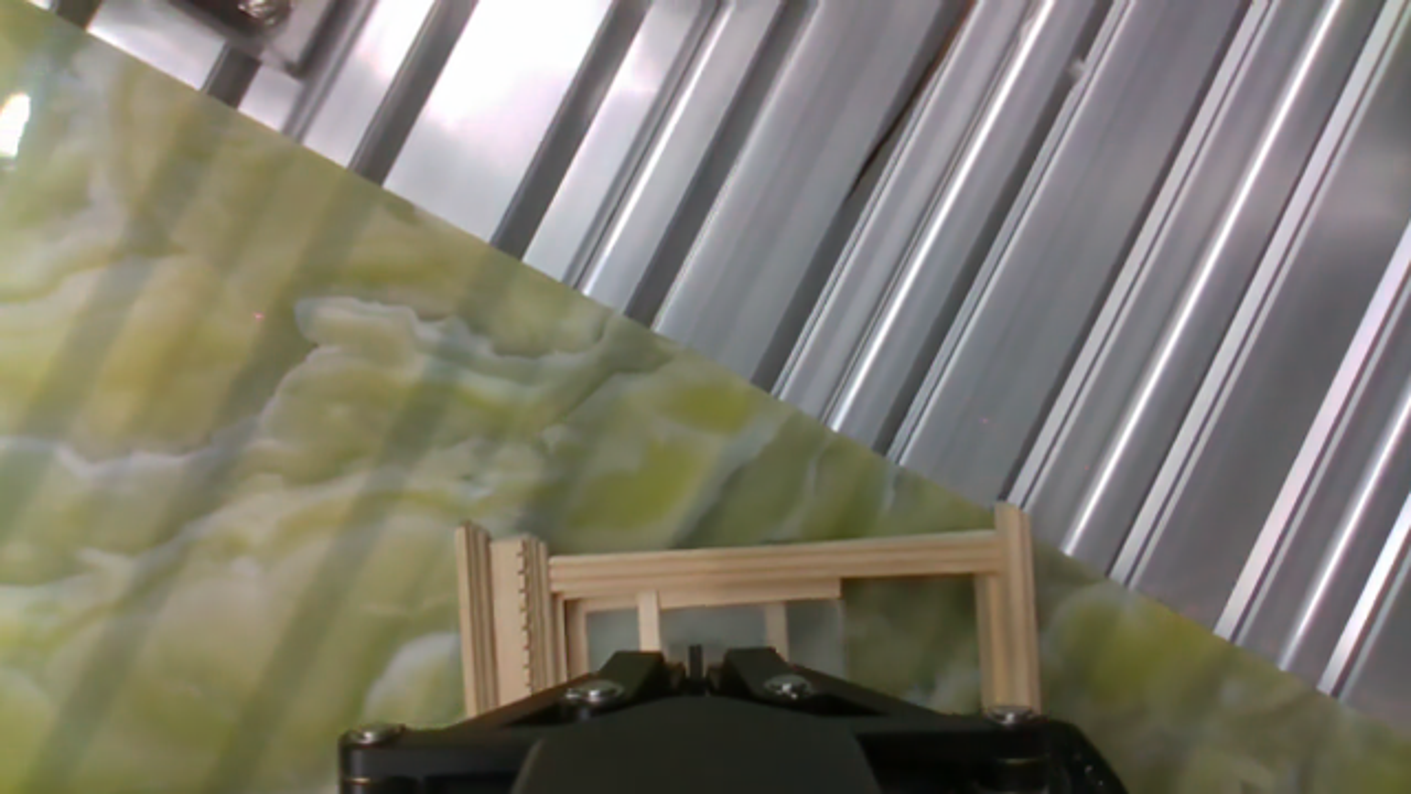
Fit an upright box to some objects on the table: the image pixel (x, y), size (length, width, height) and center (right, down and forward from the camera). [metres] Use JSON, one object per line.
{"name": "wooden frame", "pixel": [525, 612], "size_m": [0.147, 0.051, 0.028], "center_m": [0.011, 0.054, 0.264]}

